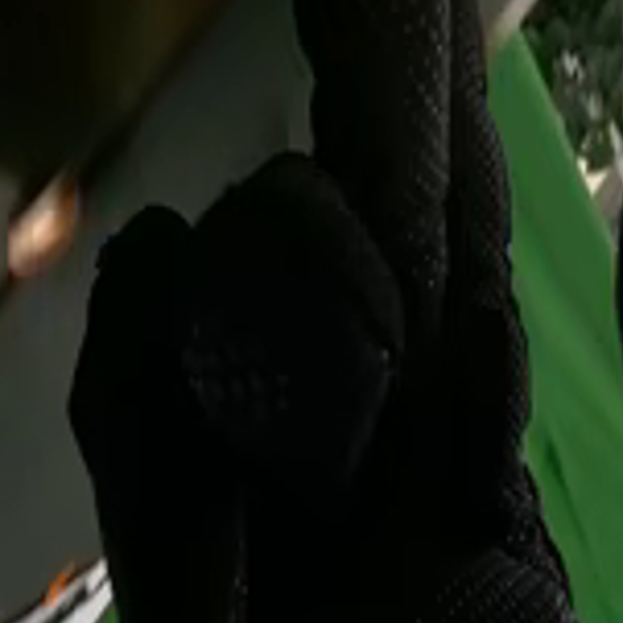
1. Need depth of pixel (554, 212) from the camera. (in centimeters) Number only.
133.4
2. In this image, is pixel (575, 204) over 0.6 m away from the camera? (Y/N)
Y
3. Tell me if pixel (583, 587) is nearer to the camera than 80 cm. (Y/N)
N
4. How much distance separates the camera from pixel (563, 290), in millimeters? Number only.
1345
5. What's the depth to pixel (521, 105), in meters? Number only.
1.355
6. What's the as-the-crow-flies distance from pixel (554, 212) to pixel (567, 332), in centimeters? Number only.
20.6
